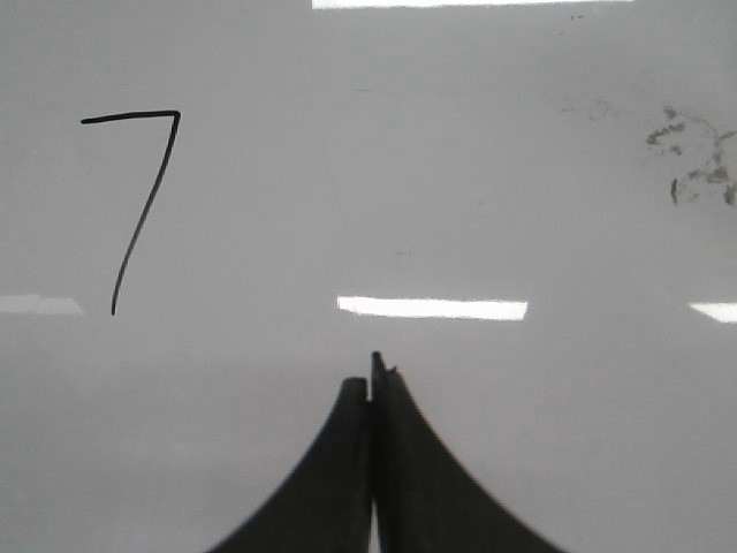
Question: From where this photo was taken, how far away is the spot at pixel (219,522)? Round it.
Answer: 31 cm.

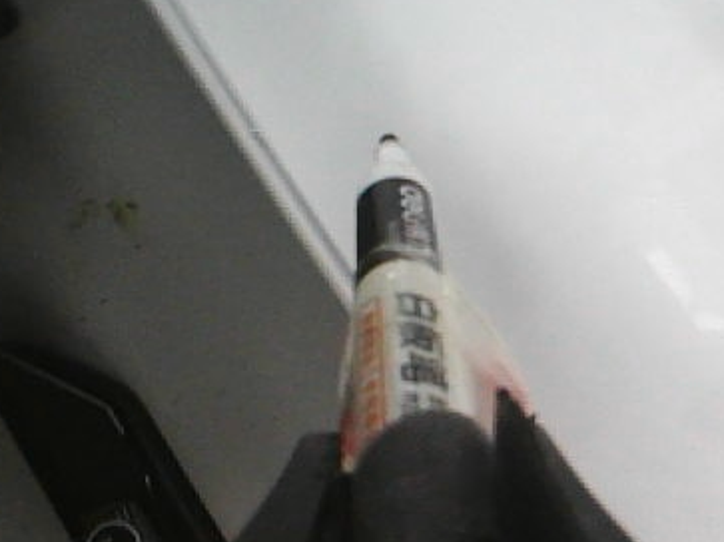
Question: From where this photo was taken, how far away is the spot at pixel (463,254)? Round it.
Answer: 40 cm.

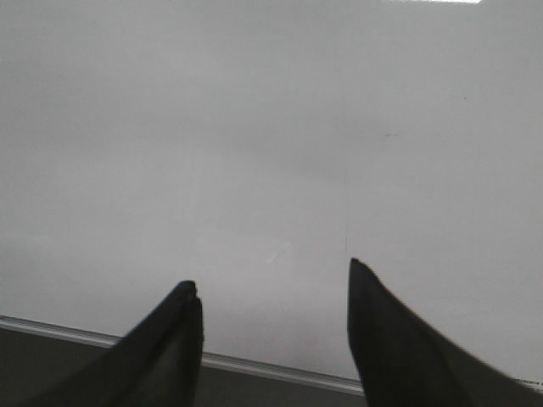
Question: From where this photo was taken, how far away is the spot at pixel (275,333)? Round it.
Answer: 40 cm.

